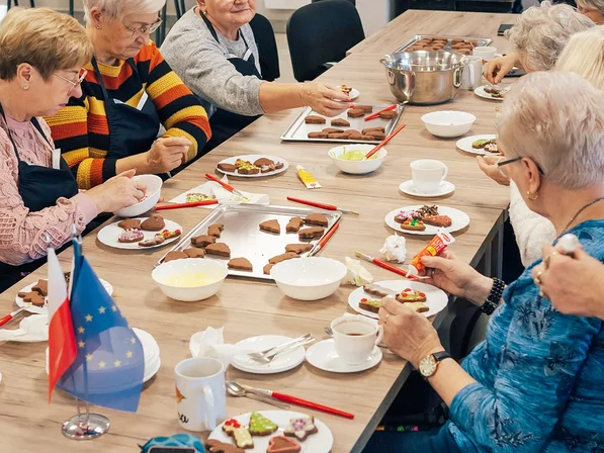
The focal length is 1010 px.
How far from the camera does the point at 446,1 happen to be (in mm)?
5742

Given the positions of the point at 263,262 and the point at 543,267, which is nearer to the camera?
the point at 543,267

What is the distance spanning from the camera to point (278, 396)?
1.81 m

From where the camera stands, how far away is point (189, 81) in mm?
3566

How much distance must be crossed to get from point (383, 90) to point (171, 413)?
2.30 metres

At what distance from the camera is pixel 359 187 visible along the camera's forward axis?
2.87m

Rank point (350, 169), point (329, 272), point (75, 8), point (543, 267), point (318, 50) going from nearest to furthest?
1. point (543, 267)
2. point (329, 272)
3. point (350, 169)
4. point (318, 50)
5. point (75, 8)

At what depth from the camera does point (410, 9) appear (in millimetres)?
5759

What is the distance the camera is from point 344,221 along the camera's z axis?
2.62 meters

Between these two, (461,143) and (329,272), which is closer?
(329,272)

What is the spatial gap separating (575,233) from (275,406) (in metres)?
0.62

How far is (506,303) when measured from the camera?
186 centimetres

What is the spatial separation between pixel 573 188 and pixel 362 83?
217 cm

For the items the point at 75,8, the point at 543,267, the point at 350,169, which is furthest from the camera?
the point at 75,8

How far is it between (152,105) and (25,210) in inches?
37.1

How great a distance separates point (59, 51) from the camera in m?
2.45

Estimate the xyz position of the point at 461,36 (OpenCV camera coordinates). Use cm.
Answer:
(72, -86, 456)

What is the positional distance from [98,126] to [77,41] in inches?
25.0

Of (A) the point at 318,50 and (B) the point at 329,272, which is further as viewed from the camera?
(A) the point at 318,50

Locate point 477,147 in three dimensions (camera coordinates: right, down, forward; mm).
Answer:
(553, -251, 3188)

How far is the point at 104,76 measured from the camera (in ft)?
10.2

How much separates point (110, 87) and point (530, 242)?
4.76 ft

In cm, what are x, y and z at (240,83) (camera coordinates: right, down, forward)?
(-21, -49, 347)
